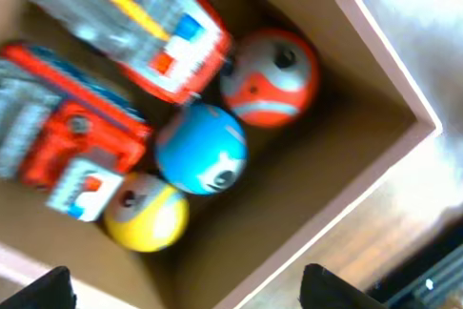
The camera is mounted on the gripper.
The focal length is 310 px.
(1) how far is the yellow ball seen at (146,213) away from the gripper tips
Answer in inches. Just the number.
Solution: 4
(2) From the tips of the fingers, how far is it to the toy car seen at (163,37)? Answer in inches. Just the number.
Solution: 4
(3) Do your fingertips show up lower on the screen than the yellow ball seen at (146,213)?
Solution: yes
